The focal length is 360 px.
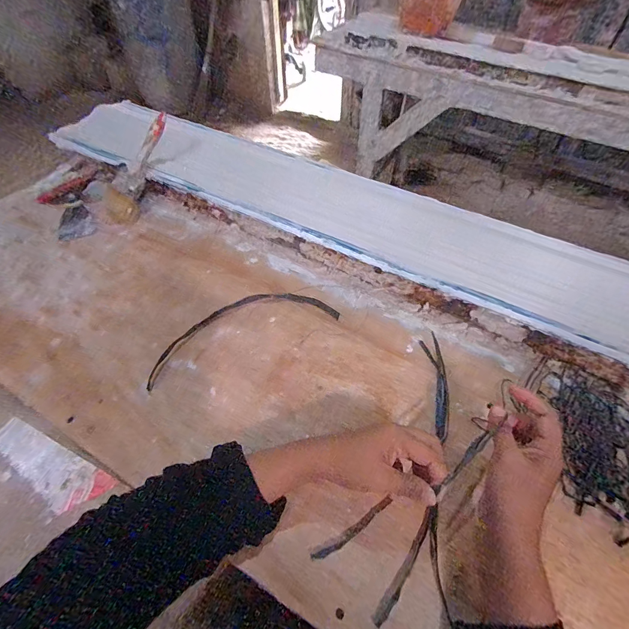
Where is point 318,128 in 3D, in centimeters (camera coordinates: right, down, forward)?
(2.8, -132.3, 254.0)

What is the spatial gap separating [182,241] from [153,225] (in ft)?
0.245

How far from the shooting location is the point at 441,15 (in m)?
1.092

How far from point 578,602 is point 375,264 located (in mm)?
415

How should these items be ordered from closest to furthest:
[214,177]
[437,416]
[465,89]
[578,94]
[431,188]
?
[437,416] < [214,177] < [578,94] < [465,89] < [431,188]

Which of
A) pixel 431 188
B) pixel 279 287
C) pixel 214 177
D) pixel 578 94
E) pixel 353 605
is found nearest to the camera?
pixel 353 605

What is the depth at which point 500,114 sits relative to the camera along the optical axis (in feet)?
3.827

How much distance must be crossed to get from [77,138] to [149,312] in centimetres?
47.1

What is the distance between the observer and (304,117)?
2518mm

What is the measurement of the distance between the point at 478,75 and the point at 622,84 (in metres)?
0.438

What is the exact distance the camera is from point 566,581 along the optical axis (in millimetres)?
341

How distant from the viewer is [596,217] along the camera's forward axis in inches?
80.43

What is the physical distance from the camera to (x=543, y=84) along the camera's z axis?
107.4 cm

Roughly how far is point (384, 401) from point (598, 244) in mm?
2380

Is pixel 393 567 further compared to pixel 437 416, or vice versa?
pixel 437 416

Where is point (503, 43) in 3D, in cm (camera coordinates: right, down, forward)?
(58.5, -83.8, 110.4)

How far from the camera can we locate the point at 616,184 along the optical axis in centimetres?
192.0

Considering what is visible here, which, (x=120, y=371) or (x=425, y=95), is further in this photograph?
(x=425, y=95)

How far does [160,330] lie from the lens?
1.649 feet

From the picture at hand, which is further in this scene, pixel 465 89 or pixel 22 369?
pixel 465 89

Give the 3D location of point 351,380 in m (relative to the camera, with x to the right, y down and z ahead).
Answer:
(0.048, 0.085, 0.464)

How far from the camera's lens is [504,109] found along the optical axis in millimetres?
1155

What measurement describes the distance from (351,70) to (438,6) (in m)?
0.314
